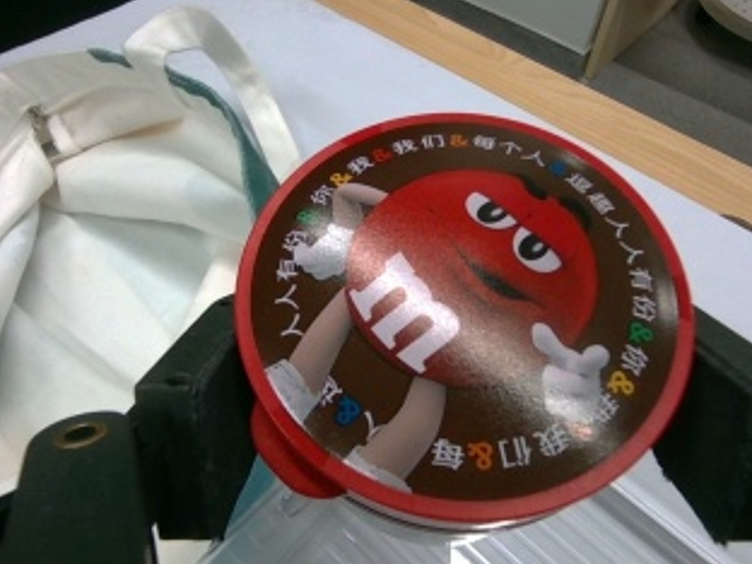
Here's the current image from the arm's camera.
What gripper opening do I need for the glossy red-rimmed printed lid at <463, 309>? Just about 2.6 in.
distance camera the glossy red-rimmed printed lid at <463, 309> Close to 3.1 in.
